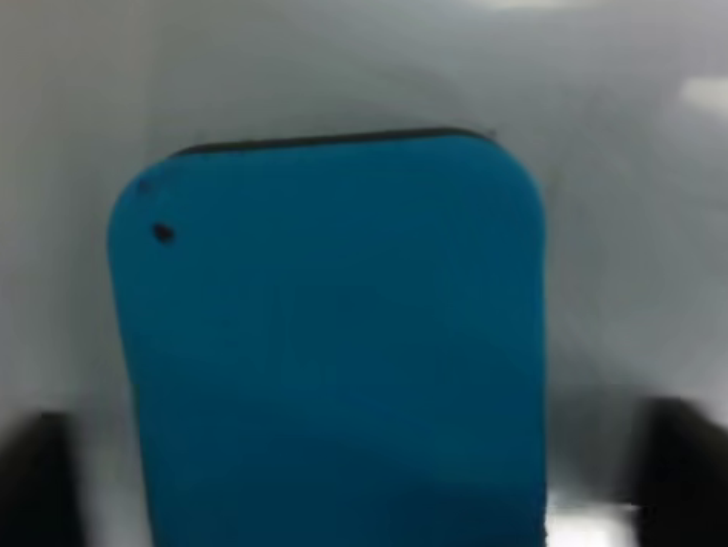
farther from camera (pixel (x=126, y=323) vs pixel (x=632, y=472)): Pixel (x=632, y=472)
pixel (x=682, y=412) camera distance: 0.120 m
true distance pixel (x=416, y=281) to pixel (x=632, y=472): 0.044 m
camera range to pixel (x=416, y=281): 0.105 m
